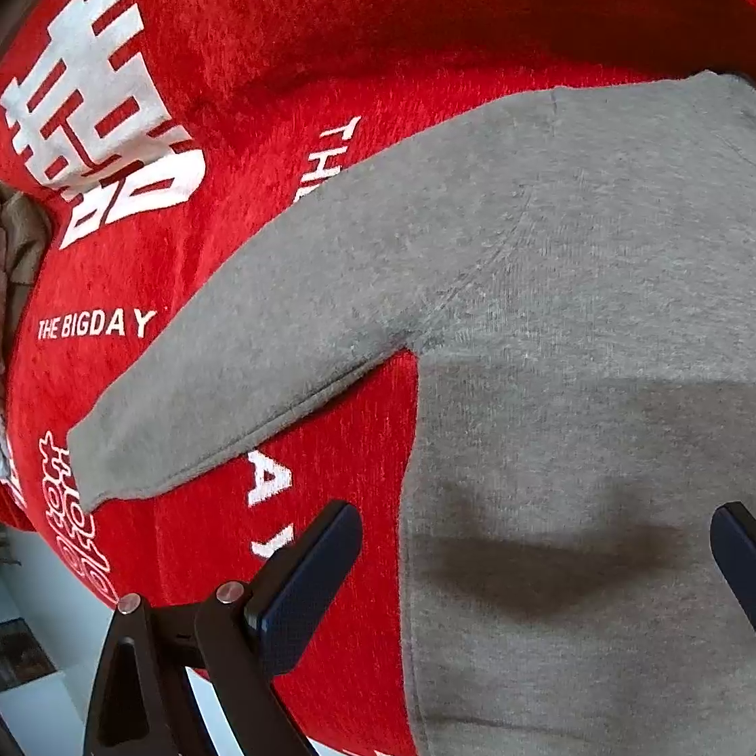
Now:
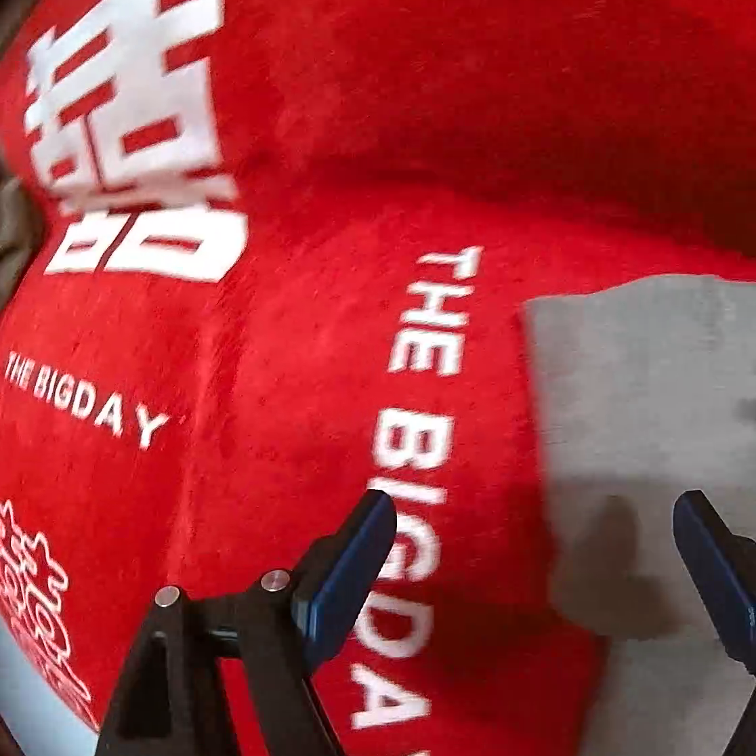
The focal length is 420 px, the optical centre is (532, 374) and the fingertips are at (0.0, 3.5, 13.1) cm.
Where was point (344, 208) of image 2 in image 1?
[270, 117]
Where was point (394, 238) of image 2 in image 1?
[302, 126]
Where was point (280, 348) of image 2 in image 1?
[225, 231]
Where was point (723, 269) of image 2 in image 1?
[581, 81]
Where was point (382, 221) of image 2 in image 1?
[296, 117]
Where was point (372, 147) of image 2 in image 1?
[270, 67]
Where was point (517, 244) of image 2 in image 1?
[385, 103]
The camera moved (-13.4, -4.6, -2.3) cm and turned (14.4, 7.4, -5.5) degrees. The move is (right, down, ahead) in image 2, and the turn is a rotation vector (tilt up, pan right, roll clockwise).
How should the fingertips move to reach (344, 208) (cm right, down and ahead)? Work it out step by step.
Match in image 1: (270, 117)
Lens distortion: too large to triangulate
Depth ≈ 27.2 cm
Right of the camera ≈ -14.0 cm
Down from the camera ≈ -12.3 cm
Offset = (right, down, depth) - fingertips = (-14.0, -12.3, 27.2) - (0.0, 3.5, 13.1) = (-14.0, -15.8, 14.1) cm
Would the fingertips close on that exact spot? no
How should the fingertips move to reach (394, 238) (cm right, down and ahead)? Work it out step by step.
Match in image 1: (302, 126)
Lens distortion: too large to triangulate
Depth ≈ 26.8 cm
Right of the camera ≈ -9.5 cm
Down from the camera ≈ -9.4 cm
Offset = (right, down, depth) - fingertips = (-9.5, -9.4, 26.8) - (0.0, 3.5, 13.1) = (-9.5, -12.9, 13.7) cm
Would the fingertips close on that exact spot? no
